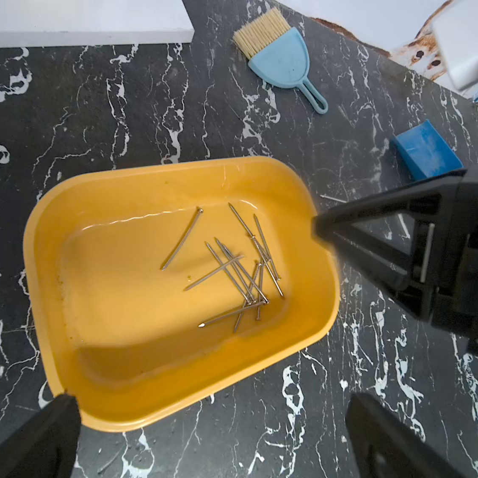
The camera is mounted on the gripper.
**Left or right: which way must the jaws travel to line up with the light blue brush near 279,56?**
right

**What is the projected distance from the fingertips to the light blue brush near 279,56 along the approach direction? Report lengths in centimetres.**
40.6 cm

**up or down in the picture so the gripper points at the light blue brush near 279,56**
up

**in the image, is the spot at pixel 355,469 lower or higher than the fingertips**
lower

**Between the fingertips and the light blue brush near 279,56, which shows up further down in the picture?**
the fingertips

